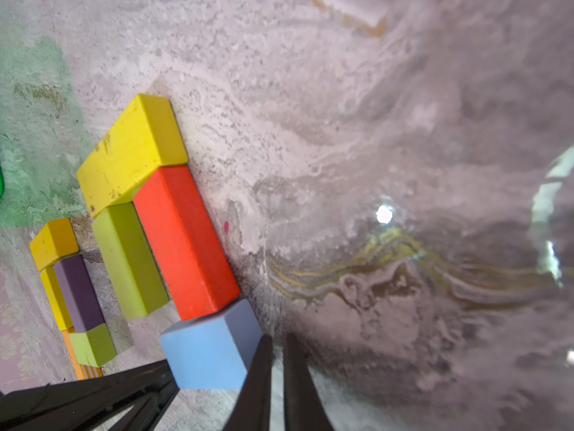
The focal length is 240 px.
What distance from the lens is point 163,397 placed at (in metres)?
0.13

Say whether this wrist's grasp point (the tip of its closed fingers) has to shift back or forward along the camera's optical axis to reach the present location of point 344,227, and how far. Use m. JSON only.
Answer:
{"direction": "back", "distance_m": 0.019}

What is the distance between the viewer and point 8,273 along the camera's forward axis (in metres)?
0.44

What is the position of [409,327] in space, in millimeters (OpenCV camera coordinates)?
(35, 30, 73)

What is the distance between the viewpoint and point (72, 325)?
0.23 meters

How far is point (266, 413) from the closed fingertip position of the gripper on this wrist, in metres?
0.03

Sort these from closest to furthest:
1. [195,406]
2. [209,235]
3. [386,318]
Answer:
[386,318], [209,235], [195,406]

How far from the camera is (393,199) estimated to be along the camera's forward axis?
68mm

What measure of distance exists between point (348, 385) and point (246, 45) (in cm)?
11.6

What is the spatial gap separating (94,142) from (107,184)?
5.1cm

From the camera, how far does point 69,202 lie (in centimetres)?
19.8

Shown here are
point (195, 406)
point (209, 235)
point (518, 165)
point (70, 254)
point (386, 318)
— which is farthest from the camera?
point (70, 254)

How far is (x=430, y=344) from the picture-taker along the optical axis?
0.233 feet

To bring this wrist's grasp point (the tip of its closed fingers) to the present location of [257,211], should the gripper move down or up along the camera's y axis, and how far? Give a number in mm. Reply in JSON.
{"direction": "up", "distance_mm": 51}

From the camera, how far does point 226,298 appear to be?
99 mm

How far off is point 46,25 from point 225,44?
170mm

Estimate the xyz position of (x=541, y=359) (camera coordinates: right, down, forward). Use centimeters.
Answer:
(5.8, 3.1, 5.9)

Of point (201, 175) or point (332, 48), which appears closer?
point (332, 48)

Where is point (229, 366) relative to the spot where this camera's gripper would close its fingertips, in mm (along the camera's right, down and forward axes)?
(-19, 7, 1)

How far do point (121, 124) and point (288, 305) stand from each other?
103 mm

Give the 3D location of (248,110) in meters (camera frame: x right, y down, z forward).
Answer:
(-0.014, -0.035, 0.086)

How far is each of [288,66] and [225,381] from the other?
4.48 inches

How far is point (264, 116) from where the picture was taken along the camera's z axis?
0.08 meters

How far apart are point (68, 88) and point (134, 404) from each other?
189 millimetres

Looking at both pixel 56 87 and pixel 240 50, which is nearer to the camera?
pixel 240 50

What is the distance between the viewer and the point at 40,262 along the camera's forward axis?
229mm

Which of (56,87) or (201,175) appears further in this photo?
(56,87)
